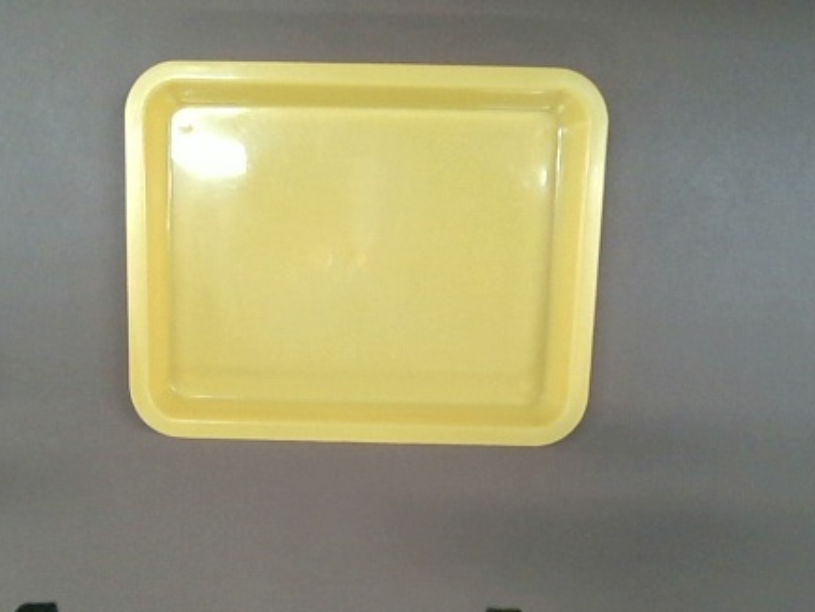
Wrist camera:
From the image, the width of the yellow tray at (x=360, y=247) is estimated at 33.5 centimetres.
